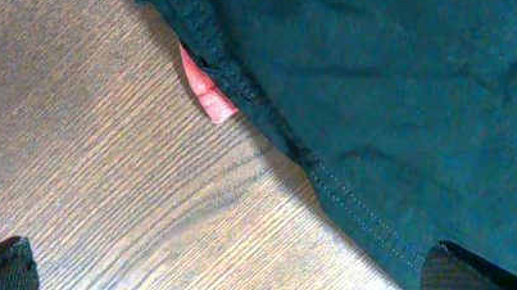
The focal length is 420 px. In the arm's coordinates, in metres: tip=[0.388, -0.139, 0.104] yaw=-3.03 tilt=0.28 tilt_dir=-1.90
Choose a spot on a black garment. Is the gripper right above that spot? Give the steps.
Black garment: pixel (438, 34)
Going straight down, the gripper lands at: (201, 138)
Gap right in the picture ≈ 0.118 m
Gap up in the picture ≈ 0.052 m
Picture right, in the arm's axes = (cos(yaw), sin(yaw)) = (cos(-3.03), sin(-3.03)) = (-0.994, -0.111)
Picture up, in the arm's axes = (-sin(yaw), cos(yaw)) = (0.111, -0.994)
Move = gap right · picture right + gap up · picture up = 0.118 · (-0.994, -0.111) + 0.052 · (0.111, -0.994) = (-0.112, -0.065) m
New position = tip + move = (0.388, -0.139) + (-0.112, -0.065) = (0.276, -0.204) m
Distance to move = √((-0.112)² + (-0.065)²) = 0.129 m
Lined up (within 0.02 m)? 0.129 ≥ 0.02, so no
